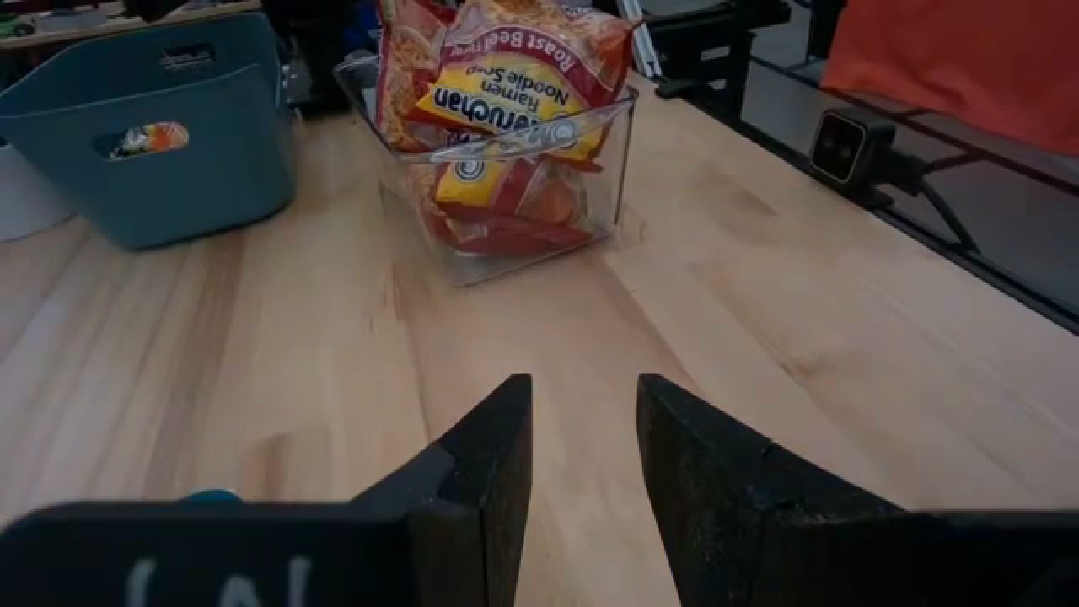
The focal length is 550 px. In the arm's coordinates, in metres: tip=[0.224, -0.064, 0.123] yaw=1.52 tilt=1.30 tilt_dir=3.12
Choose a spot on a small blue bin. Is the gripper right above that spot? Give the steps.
Small blue bin: pixel (193, 186)
Where the gripper would land: below the picture
Offset right in the picture ≈ -0.292 m
Offset up in the picture ≈ 0.323 m
Picture right, in the arm's axes = (cos(yaw), sin(yaw)) = (cos(1.52), sin(1.52)) = (0.051, 0.999)
Picture up, in the arm's axes = (-sin(yaw), cos(yaw)) = (-0.999, 0.051)
Move = offset right × picture right + offset up × picture up = -0.292 × (0.051, 0.999) + 0.323 × (-0.999, 0.051) = (-0.338, -0.275) m
Goal = tip + move = (0.224, -0.064) + (-0.338, -0.275) = (-0.114, -0.339) m
Distance to move = √((-0.338)² + (-0.275)²) = 0.436 m
Lined up (within 0.02 m)? 0.436 ≥ 0.02, so no
